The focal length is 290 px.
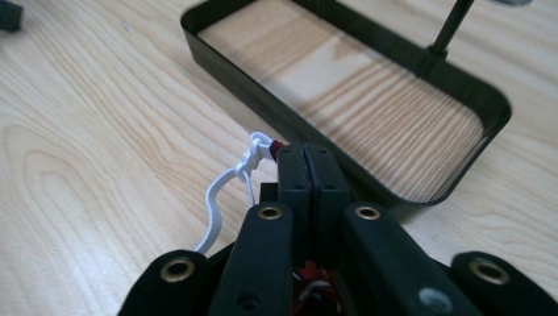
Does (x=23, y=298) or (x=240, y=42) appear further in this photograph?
(x=240, y=42)

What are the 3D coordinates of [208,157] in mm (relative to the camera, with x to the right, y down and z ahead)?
(-42, 0, 174)

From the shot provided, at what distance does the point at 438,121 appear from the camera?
17.5cm

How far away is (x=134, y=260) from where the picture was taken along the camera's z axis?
0.473ft

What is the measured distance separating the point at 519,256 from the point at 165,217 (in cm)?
18.5

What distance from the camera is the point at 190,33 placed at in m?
0.186

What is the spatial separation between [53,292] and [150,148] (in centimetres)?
8.7

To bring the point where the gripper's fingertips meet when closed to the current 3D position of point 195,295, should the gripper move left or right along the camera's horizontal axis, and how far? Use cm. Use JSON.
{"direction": "left", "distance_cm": 2.4}

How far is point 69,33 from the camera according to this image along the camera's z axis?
0.236 m

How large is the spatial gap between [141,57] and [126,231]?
0.450ft

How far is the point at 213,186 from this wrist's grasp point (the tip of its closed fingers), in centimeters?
6.9

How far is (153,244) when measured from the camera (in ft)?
0.486

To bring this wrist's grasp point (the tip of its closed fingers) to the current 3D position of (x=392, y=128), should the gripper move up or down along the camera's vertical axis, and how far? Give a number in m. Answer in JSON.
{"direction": "up", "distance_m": 0.024}

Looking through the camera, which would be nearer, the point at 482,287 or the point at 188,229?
the point at 482,287

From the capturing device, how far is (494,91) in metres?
0.161

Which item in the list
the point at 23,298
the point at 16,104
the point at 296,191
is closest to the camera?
the point at 296,191

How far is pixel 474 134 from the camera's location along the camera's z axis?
17.0cm

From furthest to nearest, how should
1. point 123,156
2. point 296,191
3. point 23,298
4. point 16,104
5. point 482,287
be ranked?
point 16,104 → point 123,156 → point 23,298 → point 296,191 → point 482,287

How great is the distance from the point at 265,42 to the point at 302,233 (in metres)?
0.170

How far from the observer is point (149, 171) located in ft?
0.555

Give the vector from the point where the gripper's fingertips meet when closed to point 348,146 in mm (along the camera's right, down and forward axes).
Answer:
(32, -13, 55)

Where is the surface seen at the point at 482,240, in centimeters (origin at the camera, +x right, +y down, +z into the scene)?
(10.6, 4.3, 14.8)

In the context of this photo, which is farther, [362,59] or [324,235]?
[362,59]

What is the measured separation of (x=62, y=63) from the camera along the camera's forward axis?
0.217 meters

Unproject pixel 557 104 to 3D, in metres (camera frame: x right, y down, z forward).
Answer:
(0.190, -0.036, 0.194)

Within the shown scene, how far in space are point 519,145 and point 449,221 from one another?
7.6 cm

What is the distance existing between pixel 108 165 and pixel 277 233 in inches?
5.82
